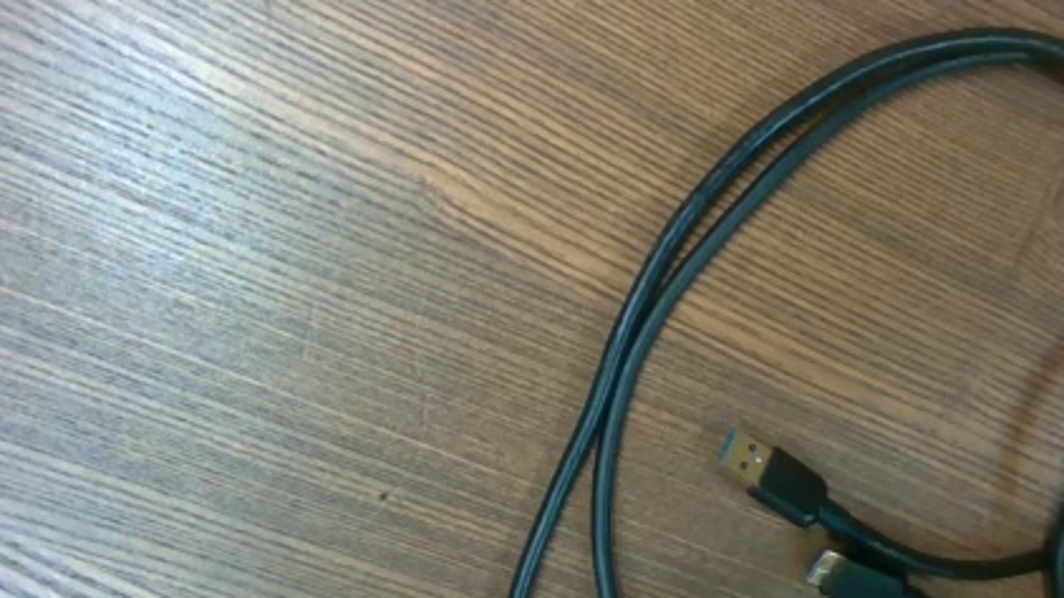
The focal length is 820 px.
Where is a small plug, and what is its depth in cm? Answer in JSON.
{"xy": [767, 470], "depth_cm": 23.0}
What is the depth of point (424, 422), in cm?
22.0
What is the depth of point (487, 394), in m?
0.222
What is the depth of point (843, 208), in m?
0.232
